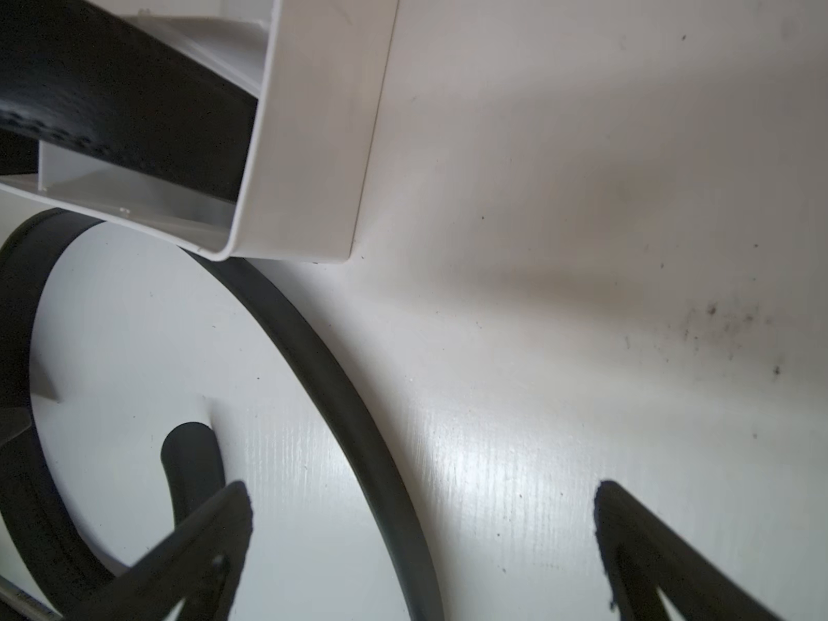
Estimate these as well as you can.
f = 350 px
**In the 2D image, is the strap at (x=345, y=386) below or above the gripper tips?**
Above.

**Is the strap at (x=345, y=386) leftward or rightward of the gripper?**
Left.

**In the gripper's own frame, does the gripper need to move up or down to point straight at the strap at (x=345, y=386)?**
Down.

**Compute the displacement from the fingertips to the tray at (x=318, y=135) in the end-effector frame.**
Left: 4.2 centimetres, up: 8.3 centimetres, forward: 10.0 centimetres.

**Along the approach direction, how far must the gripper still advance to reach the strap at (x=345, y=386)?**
~9.2 centimetres.

